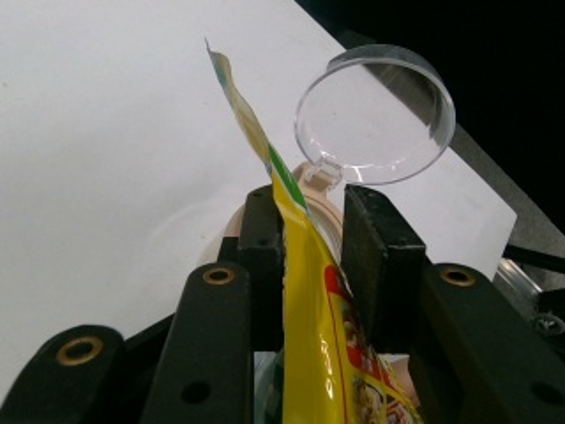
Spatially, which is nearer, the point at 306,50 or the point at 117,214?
the point at 117,214

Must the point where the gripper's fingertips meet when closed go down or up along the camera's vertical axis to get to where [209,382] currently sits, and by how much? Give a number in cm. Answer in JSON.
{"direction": "down", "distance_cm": 1.6}

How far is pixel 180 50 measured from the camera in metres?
0.347

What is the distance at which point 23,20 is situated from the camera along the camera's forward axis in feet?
0.971

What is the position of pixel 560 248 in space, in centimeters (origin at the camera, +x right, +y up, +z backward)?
(101.3, -13.2, -140.8)

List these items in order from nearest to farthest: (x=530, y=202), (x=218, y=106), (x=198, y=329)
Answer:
(x=198, y=329) < (x=218, y=106) < (x=530, y=202)

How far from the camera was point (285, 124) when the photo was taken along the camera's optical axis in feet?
1.196

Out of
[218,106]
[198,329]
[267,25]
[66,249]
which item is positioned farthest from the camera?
[267,25]

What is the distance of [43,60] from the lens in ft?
0.954

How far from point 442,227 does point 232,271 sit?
367mm

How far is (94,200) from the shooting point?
27.0cm

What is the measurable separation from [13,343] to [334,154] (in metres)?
0.221

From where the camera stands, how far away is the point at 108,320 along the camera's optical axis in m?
0.247

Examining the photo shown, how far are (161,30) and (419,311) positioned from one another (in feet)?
1.160

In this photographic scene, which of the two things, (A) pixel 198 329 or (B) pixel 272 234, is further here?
(B) pixel 272 234

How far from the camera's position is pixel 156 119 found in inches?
12.29

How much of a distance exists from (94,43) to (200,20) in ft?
0.345

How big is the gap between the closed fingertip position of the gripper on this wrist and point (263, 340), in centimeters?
3.9

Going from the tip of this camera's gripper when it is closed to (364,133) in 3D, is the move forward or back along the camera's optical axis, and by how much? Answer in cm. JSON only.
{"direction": "forward", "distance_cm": 9.9}

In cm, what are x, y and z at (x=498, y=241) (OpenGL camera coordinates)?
(23.8, -3.2, -42.5)

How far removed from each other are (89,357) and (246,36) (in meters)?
0.384

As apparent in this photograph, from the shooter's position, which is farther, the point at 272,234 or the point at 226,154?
the point at 226,154

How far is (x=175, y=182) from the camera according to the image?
0.299 m

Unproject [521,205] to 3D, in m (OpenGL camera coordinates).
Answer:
(0.892, 0.023, -1.440)

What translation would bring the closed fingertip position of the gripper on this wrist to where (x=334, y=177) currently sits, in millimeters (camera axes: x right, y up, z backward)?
(23, 27, -116)

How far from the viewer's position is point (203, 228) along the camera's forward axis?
0.296 m

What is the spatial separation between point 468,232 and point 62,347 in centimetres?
42.2
